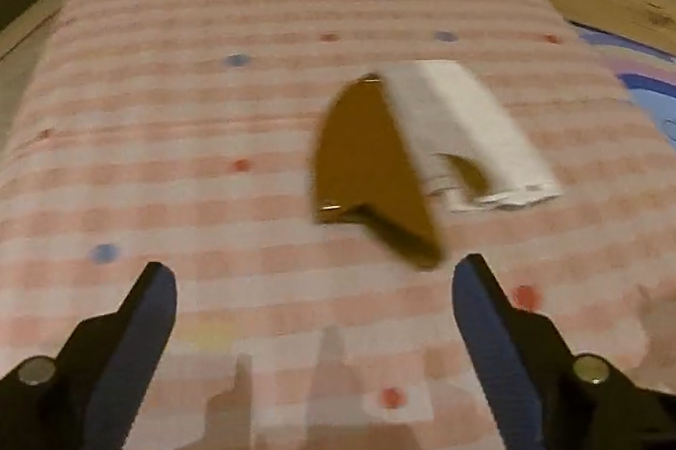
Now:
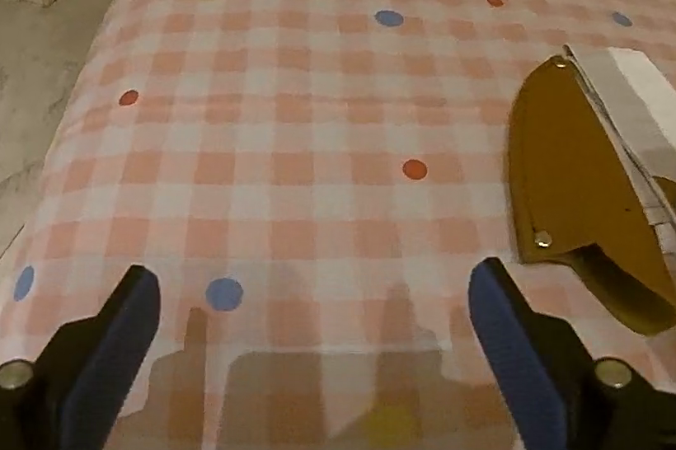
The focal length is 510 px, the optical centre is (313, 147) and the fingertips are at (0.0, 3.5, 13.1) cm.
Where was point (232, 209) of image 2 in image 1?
[111, 200]
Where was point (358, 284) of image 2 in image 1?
[194, 243]
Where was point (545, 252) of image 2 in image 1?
[331, 214]
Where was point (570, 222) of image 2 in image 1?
[352, 190]
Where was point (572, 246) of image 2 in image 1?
[348, 206]
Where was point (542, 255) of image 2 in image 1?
[329, 216]
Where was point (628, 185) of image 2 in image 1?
[409, 161]
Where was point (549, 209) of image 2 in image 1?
[336, 183]
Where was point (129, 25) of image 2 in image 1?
[44, 83]
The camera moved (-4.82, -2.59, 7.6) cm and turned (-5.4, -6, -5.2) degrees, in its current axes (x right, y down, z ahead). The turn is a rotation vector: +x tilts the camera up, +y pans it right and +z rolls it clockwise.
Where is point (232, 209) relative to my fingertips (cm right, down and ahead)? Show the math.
Same point in image 1: (111, 200)
Lens distortion: small
With the camera's turn undone = (111, 200) rotated by (5.4, 6, 5.2) degrees = (169, 135)
Disparity in y = 135 - 209 = -74 px
Pixels from centre = 135 - 147 = -12 px
Depth = (focal length × move down - pixels from centre × move ahead) / disparity = (510 × (-2.59) - (-12) × 7.6) / (-74) = (-1320.9 - (-91.2)) / (-74) = -1229.7 / (-74) = 16.6 cm
Right of the camera = (x - centre x) × depth / focal length = (232 - 313) × 16.6 / 510 = -2.6 cm
Down from the camera = (y - centre y) × depth / focal length = (209 - 147) × 16.6 / 510 = 2.0 cm
From the fingertips = (right, down, depth) - fingertips = (-2.6, 2.0, 16.6) - (0.0, 3.5, 13.1) = (-2.6, -1.5, 3.5) cm
Between the fingers? no
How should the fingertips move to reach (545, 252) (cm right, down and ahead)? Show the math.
Same point in image 1: (331, 214)
Lens distortion: too large to triangulate
Estimated depth ≈ 16.0 cm
Right of the camera ≈ 8.0 cm
Down from the camera ≈ 3.6 cm
From the fingertips = (right, down, depth) - fingertips = (8.0, 3.6, 16.0) - (0.0, 3.5, 13.1) = (8.0, 0.1, 2.9) cm
Between the fingers? no
